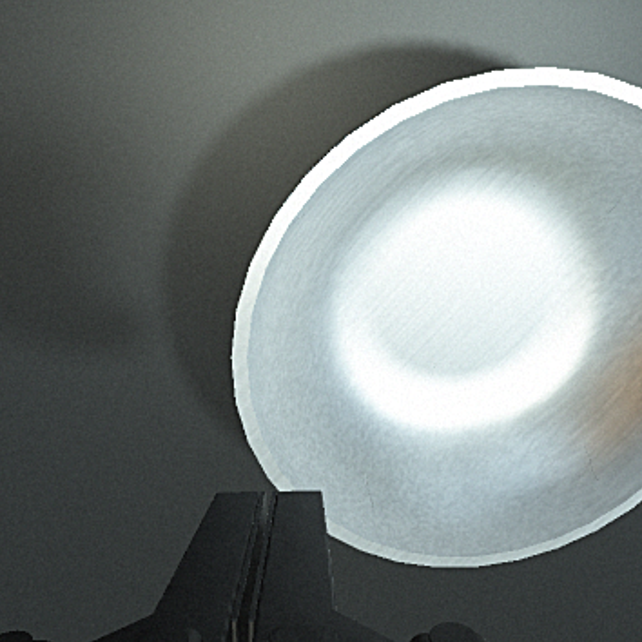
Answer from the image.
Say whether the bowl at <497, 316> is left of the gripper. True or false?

False.

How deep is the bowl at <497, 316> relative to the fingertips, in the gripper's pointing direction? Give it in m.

0.07

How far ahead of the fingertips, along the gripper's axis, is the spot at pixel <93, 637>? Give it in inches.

3

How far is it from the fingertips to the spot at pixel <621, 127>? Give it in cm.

10

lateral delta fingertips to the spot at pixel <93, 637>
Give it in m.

0.06 left

